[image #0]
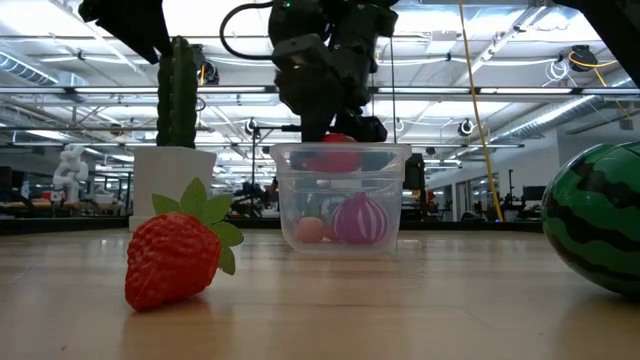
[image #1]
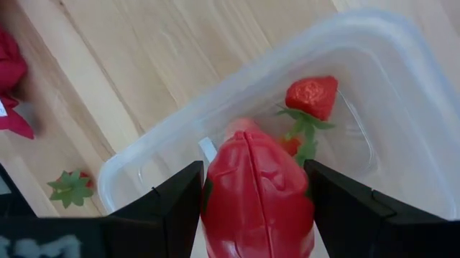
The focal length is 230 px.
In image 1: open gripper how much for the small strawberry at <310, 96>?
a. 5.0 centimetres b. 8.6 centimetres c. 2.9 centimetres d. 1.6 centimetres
c. 2.9 centimetres
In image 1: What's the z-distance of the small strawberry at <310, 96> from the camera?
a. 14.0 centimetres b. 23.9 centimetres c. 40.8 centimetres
a. 14.0 centimetres
